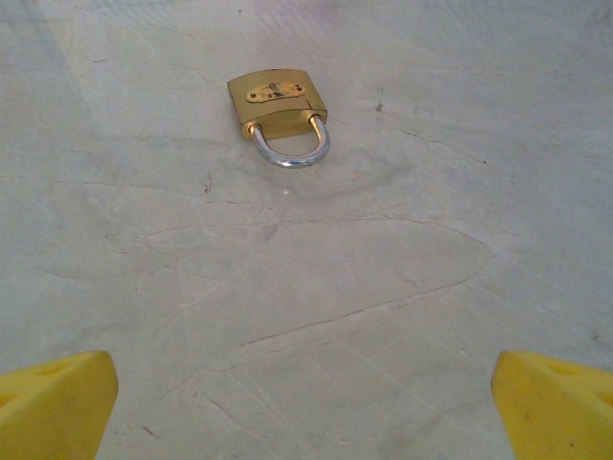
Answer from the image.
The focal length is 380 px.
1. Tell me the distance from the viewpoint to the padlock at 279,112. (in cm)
19.7
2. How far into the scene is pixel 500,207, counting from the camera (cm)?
18.6
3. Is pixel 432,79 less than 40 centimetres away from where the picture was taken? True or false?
True
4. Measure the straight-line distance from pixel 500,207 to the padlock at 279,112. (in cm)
12.2
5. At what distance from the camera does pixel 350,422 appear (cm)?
12.7
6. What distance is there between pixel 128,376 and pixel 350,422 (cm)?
7.9
